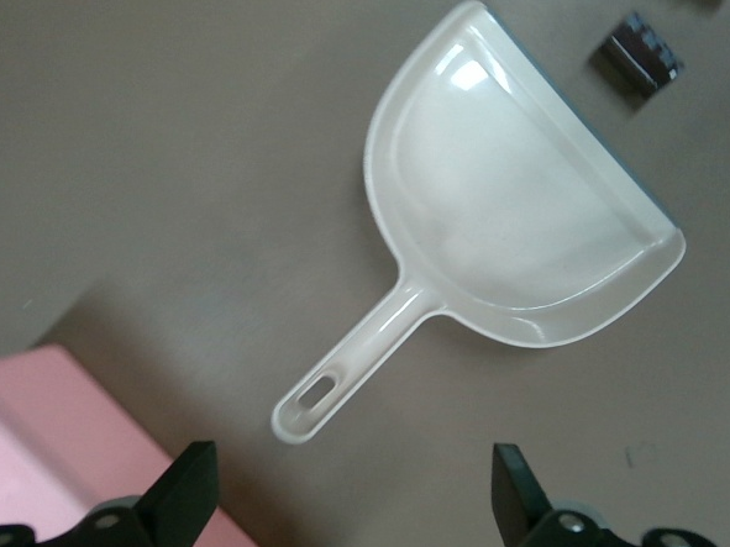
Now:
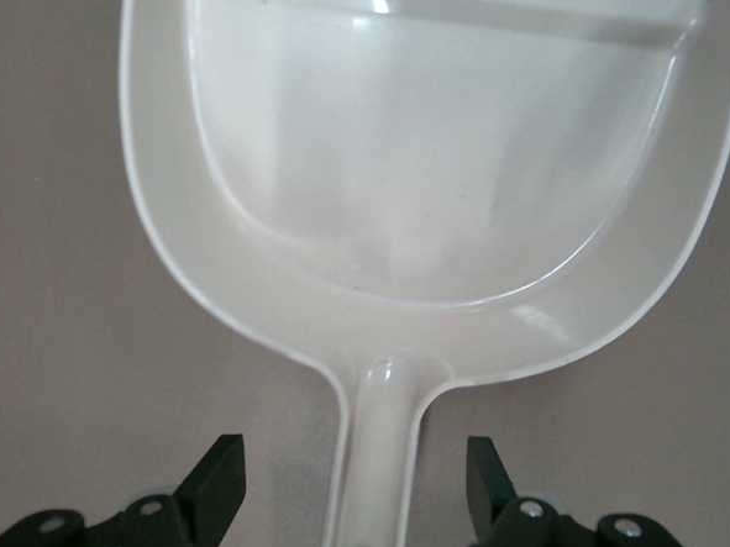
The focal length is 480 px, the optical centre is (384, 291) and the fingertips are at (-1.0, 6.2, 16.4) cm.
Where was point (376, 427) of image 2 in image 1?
[399, 309]
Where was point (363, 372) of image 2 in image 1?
[409, 284]
